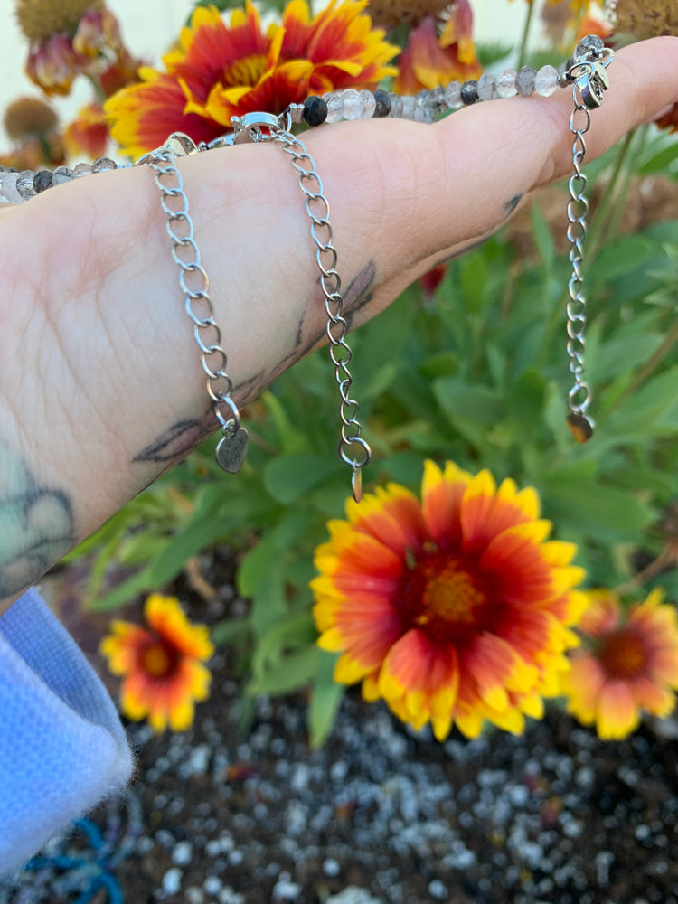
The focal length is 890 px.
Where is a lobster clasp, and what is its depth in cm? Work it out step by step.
Pixel: (590, 70)
Endpoints: (588, 108), (593, 36)
Span in pixels = sqrt((593 - 588)**2 + (108 - 36)**2) = 72 px
Actual span ~ 1.1 cm
Distance from the camera = focal length * actual span / span in pixels = 890 * 1.1 / 72 = 13.6 cm
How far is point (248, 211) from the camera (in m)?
0.13
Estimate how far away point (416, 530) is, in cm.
15.2
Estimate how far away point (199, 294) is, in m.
0.12
